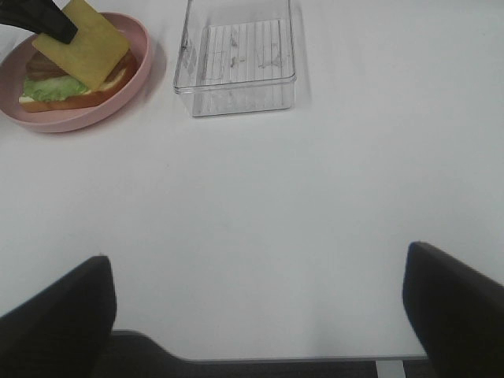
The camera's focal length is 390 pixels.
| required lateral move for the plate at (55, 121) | Left. |
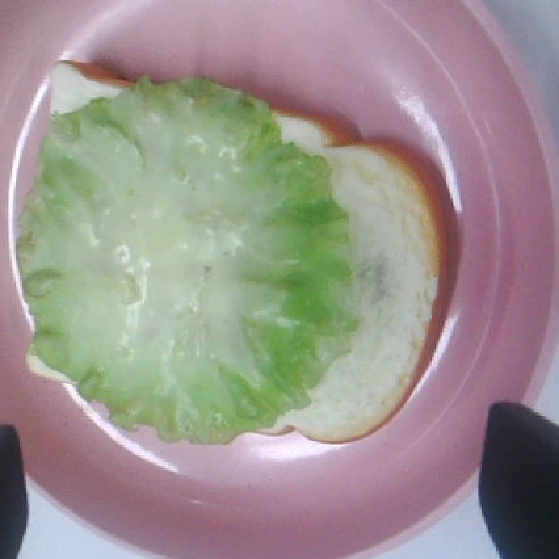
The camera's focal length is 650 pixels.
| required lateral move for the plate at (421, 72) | Right. |
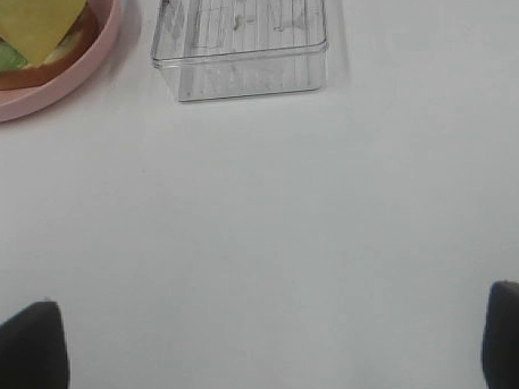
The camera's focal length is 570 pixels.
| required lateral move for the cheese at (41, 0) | Left. |
